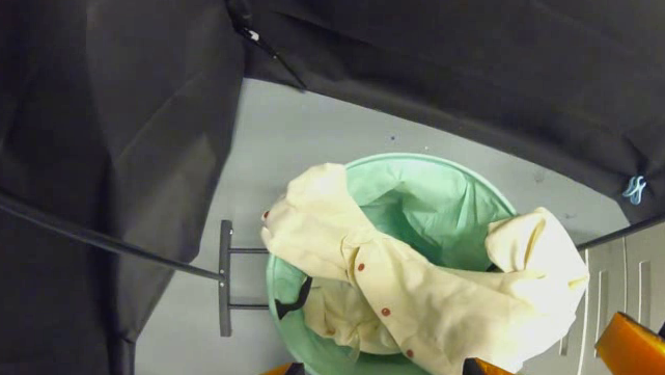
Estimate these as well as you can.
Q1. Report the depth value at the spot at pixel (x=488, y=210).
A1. Approx. 45.6 cm.

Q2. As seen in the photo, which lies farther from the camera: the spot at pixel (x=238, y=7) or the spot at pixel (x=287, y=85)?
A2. The spot at pixel (x=287, y=85).

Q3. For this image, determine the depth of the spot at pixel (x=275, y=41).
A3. Approx. 83.5 cm.

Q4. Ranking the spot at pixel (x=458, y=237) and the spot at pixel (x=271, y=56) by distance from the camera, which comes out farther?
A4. The spot at pixel (x=271, y=56).

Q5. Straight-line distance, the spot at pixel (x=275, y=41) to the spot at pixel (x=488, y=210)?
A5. Approx. 74.4 cm.

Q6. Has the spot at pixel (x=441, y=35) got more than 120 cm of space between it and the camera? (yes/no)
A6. No.

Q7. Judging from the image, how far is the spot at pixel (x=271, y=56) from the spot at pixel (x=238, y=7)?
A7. Approx. 19.6 cm.

